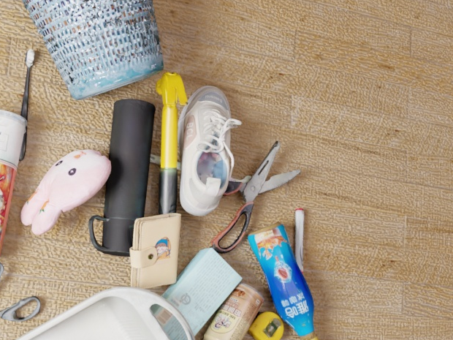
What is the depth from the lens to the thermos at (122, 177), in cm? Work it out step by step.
Edge pixels: (142, 100), (109, 254)
True span across the view: about 24.8 cm
Apparent span = sqrt((142 - 109)^2 + (254 - 100)^2) = 157 px
Focal length: about 670 px
Distance = focal length * true span / apparent span = 670 * 24.8 / 157 = 105.8 cm
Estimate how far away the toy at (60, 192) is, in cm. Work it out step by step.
Edge pixels: (21, 222), (105, 155)
True span across the view: about 16.2 cm
Apparent span = sqrt((105 - 21)^2 + (222 - 155)^2) = 107 px
Distance = focal length * true span / apparent span = 670 * 16.2 / 107 = 101.4 cm
